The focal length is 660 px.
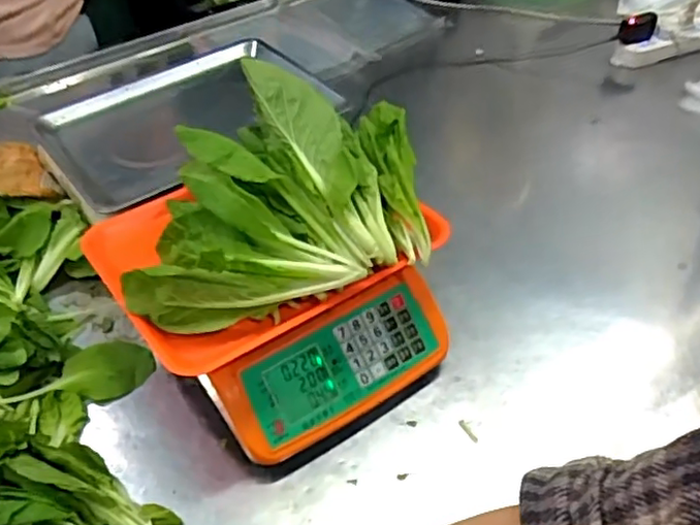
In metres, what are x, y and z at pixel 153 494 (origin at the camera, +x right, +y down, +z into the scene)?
(-0.176, 0.208, 0.557)

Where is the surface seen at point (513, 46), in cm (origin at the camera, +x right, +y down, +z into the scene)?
(29.3, -38.5, 126.1)

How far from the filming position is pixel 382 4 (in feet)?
4.047

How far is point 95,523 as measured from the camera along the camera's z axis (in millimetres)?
509

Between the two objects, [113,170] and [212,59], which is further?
[212,59]

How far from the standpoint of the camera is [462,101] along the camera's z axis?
110.0 cm

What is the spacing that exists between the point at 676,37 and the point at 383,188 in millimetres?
716

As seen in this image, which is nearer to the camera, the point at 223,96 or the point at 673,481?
the point at 673,481

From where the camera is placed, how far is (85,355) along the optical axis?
25.83 inches

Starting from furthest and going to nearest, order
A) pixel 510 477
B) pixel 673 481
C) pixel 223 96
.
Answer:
pixel 223 96 → pixel 510 477 → pixel 673 481

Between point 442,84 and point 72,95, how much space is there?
0.614m

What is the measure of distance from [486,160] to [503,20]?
301 mm

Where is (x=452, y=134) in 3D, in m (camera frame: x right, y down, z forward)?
(0.162, -0.202, 1.100)

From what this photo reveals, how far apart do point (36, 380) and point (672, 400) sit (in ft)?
2.065

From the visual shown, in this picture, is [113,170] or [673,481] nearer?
[673,481]

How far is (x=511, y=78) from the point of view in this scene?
1.107m

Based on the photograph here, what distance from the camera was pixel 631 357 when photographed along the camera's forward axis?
0.684 m

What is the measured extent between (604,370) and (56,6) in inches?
40.16

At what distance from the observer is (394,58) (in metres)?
1.136

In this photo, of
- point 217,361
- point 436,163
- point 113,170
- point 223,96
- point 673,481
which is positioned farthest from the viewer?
point 436,163

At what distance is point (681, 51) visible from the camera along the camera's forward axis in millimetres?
1092

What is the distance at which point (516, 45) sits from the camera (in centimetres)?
125.9

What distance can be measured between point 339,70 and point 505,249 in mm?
447
